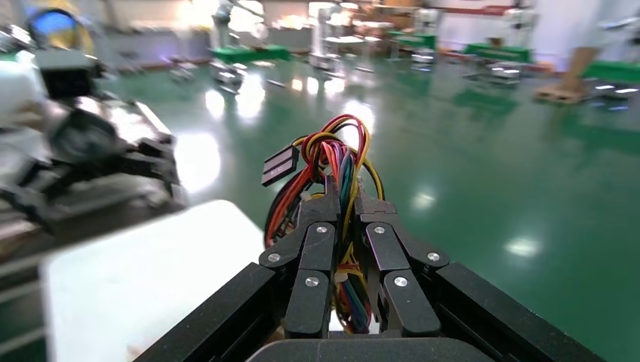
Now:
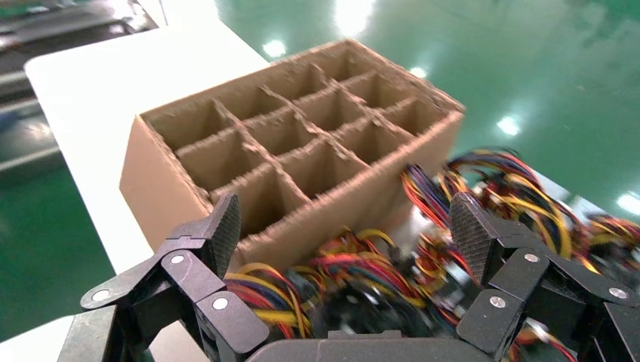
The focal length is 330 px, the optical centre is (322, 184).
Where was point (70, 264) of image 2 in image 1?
out of view
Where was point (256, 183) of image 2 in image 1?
out of view
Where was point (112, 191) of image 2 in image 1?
out of view
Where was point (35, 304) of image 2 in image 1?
out of view
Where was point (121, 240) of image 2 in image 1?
out of view
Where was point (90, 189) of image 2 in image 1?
out of view
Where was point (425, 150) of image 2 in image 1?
out of view
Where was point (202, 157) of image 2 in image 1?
out of view
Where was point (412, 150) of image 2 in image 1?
out of view
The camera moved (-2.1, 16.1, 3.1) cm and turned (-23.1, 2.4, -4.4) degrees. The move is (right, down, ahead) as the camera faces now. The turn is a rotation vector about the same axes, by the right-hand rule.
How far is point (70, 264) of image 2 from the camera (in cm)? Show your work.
Same point in image 1: out of view, so can't triangulate
Depth by eye ≈ 138.1 cm
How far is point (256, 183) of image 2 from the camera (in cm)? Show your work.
Same point in image 1: out of view, so can't triangulate
Depth by eye ≈ 38.2 cm
